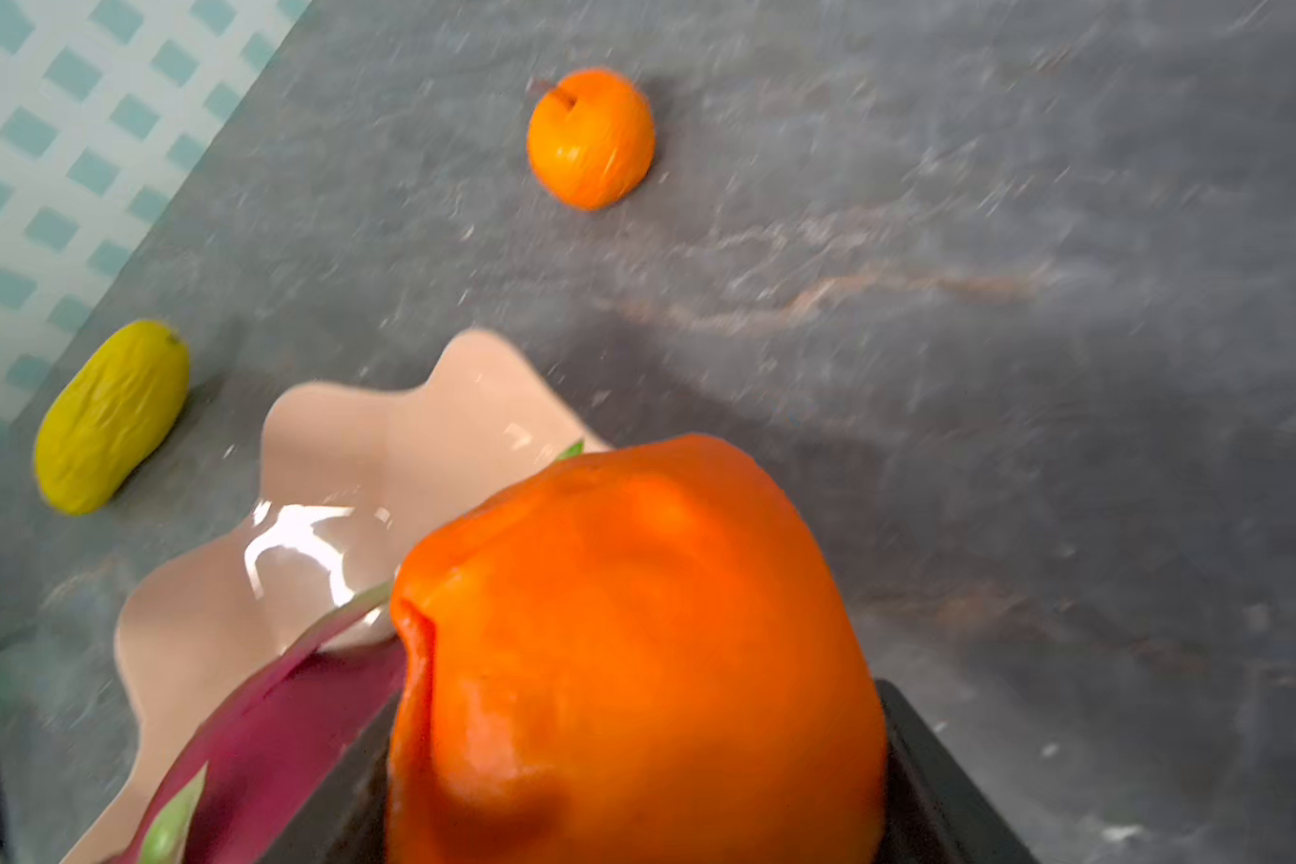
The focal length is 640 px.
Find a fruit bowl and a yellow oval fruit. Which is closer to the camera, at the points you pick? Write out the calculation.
Fruit bowl: at (379, 464), depth ≈ 26.0 cm
Yellow oval fruit: at (112, 416), depth ≈ 38.5 cm
Comparison: 26.0 < 38.5
Closer: fruit bowl
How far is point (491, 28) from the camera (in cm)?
43.4
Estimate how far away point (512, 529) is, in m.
0.082
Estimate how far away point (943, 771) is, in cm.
7.4
